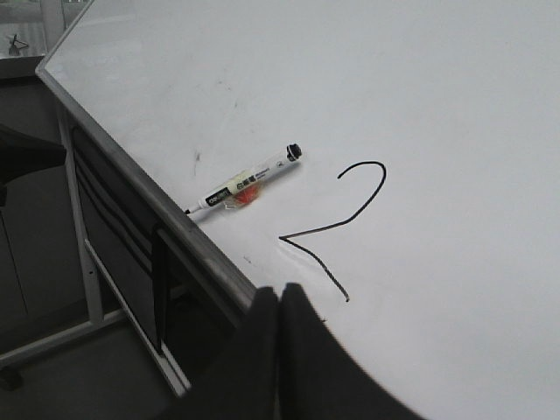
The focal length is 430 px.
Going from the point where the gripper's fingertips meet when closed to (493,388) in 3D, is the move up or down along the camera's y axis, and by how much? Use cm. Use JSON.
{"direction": "down", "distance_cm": 8.2}

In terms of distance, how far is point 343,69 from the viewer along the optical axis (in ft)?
1.40

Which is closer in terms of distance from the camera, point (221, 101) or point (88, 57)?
point (221, 101)

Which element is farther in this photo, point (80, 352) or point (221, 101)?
point (80, 352)

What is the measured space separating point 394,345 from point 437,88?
21.0 cm

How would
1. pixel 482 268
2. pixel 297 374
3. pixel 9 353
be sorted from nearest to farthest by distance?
pixel 297 374 → pixel 482 268 → pixel 9 353

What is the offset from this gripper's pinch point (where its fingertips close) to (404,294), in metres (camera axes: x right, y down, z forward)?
(0.087, 0.036, 0.194)

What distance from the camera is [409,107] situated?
0.37m

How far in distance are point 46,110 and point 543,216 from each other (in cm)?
94.3

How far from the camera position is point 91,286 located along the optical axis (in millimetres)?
1240

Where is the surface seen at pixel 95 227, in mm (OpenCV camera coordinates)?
(-409, 59, 938)

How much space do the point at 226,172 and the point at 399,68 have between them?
20.0 cm

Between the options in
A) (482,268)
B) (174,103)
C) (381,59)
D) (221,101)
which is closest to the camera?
(482,268)

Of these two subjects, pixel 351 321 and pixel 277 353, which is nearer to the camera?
pixel 277 353

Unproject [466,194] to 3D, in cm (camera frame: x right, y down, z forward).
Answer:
(13.4, -0.5, 31.5)

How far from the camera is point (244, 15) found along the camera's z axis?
54.5cm

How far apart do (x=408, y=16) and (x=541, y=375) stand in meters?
0.32

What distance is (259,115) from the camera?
0.46m

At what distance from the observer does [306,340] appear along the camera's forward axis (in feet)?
0.27

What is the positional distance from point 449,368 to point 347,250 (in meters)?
0.11

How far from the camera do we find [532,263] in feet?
0.91

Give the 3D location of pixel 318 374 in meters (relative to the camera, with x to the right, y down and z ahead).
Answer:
(0.006, 0.029, 0.071)

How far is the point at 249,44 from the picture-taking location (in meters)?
0.52

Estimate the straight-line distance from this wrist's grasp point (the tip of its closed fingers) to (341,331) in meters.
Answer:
0.22

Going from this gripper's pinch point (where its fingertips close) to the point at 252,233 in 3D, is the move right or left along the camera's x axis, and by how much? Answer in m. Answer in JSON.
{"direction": "left", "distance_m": 0.030}

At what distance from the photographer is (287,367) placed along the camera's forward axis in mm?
87

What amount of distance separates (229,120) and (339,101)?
13.6 centimetres
